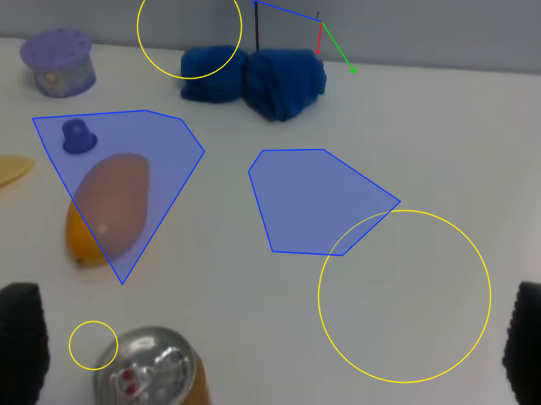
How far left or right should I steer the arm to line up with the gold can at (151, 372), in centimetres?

6.5 cm to the left to line up with the gold can at (151, 372).

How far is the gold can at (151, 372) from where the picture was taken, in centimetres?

Approximately 32.6 cm.

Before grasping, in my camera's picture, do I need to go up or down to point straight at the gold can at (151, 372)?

Looks like down.

